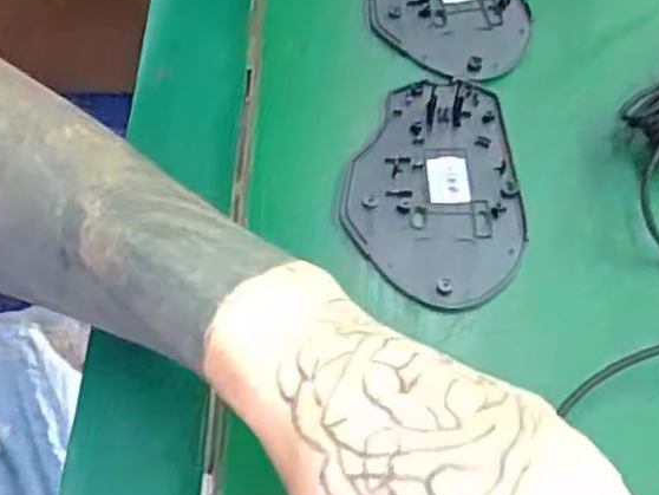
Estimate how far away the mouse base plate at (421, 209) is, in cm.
35.8
